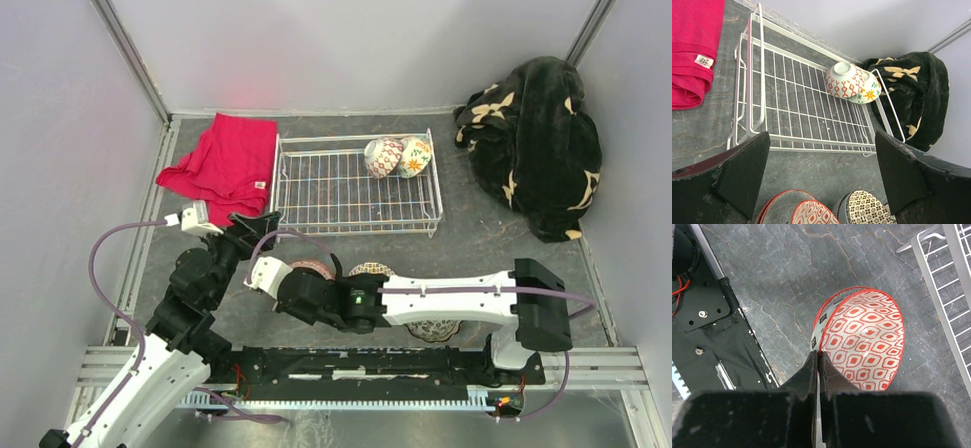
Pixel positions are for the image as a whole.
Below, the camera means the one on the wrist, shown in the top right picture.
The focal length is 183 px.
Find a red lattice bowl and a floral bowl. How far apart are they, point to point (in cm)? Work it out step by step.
Red lattice bowl: at (844, 80), depth ≈ 47.9 cm
Floral bowl: at (868, 91), depth ≈ 52.7 cm
Difference across the image ≈ 7.9 cm
Depth difference = 52.7 - 47.9 = 4.8 cm
Straight-line distance = √(difference across the image² + depth difference²) = √(7.9² + 4.8²) = 9.2 cm
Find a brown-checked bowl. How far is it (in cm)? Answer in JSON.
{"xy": [870, 210], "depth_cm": 34.6}
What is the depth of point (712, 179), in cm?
7.2
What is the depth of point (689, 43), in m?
0.344
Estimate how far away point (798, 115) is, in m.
0.460
